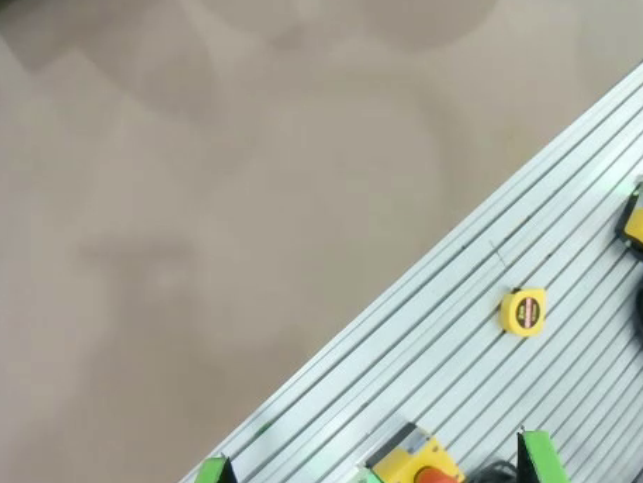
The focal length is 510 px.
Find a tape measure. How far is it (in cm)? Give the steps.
Location: (524, 306)
Edges: (522, 289), (522, 335)
Span in the image = 335 - 289 = 46 px
Actual span ≈ 5.7 cm
Depth = focal length · actual span / span in the image = 510 · 5.7 / 46 = 63.2 cm
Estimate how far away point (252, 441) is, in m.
0.521
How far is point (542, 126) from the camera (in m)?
0.457
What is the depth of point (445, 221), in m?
0.425
